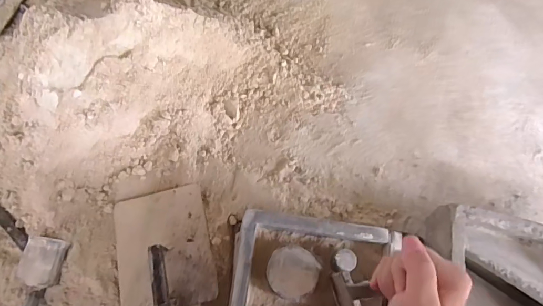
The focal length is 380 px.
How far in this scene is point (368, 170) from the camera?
0.753 metres

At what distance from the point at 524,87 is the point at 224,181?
2.128 ft

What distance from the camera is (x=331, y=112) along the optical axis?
31.41 inches

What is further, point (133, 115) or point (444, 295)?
point (133, 115)

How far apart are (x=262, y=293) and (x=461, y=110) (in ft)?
1.813

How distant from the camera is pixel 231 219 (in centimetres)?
66.9

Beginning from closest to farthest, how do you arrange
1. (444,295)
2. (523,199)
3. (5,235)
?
(444,295), (5,235), (523,199)

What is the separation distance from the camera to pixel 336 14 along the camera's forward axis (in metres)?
0.904

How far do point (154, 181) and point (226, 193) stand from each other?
0.144 m

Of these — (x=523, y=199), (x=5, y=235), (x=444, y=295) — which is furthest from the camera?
(x=523, y=199)

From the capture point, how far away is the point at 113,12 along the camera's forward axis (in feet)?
2.005

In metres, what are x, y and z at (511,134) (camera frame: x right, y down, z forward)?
(0.471, -0.036, 0.798)

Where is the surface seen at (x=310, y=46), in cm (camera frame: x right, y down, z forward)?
(8.6, -24.1, 87.2)

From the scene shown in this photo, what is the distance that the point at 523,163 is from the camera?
30.86 inches

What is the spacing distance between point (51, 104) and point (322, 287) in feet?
1.734

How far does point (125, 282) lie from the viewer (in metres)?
0.633

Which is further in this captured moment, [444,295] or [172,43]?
[172,43]

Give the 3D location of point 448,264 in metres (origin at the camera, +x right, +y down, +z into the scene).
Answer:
(0.137, 0.088, 0.311)

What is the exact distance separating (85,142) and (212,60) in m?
0.287

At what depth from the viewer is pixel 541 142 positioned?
0.801 m

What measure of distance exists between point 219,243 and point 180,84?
12.03 inches

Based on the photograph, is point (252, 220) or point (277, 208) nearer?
point (252, 220)

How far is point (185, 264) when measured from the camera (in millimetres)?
642
